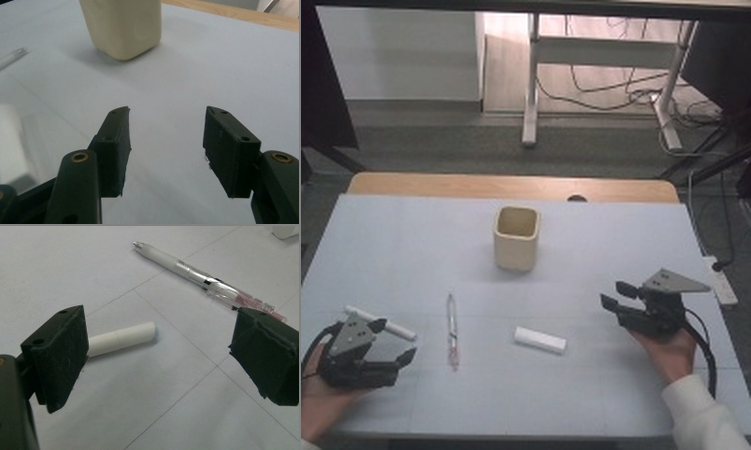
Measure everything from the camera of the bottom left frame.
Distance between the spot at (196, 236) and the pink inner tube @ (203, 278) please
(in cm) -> 7.3 cm
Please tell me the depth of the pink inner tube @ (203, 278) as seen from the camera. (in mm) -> 170 mm
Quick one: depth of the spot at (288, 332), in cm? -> 7.8 cm
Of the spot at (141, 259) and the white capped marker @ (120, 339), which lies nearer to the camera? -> The white capped marker @ (120, 339)
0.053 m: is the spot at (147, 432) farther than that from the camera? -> Yes
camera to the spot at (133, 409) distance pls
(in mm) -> 121 mm
